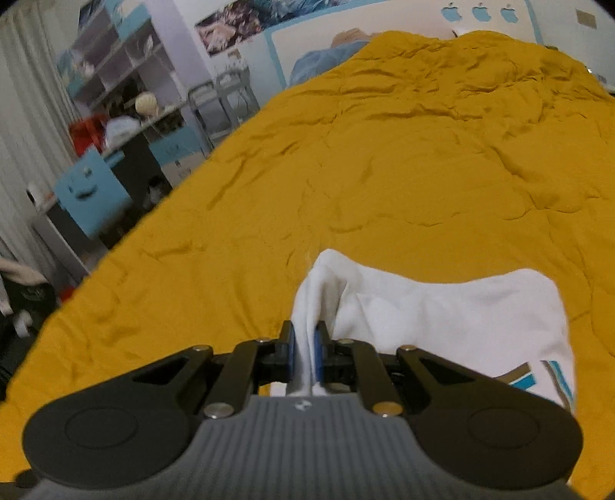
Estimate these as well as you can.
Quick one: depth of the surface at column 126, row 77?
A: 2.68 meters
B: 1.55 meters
B: 1.55 meters
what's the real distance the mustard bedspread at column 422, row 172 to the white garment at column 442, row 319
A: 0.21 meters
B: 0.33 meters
B: 0.33 meters
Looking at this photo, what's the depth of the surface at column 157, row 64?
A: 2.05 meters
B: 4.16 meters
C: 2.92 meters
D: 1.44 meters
D: 1.44 meters
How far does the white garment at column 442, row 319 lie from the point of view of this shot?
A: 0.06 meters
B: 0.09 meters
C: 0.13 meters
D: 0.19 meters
D: 0.19 meters
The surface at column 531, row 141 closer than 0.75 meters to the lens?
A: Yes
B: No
A: Yes
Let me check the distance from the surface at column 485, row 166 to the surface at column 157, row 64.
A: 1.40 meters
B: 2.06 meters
B: 2.06 meters
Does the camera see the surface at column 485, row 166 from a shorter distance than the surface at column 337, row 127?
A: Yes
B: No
A: Yes
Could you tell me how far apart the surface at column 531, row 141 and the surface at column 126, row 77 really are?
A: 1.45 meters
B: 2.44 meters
B: 2.44 meters
